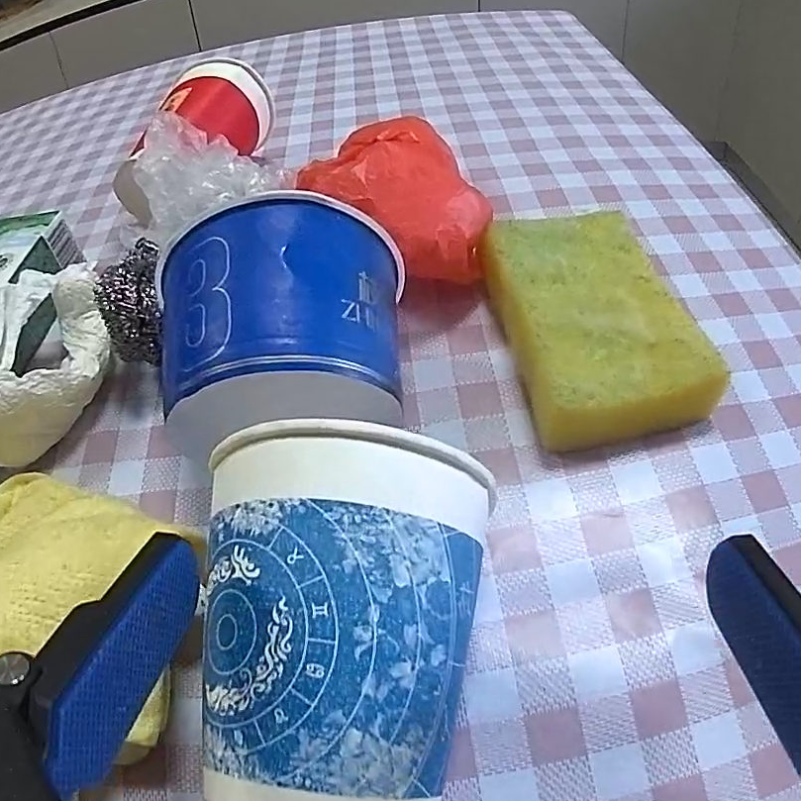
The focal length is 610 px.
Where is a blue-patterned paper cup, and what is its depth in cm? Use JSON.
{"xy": [348, 532], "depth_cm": 11.6}
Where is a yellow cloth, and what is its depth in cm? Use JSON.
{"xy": [46, 546], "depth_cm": 13.4}
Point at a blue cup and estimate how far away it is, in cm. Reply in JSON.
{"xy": [276, 291], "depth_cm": 14.9}
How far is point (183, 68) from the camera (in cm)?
46.1
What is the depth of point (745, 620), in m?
0.092
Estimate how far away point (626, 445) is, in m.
0.194
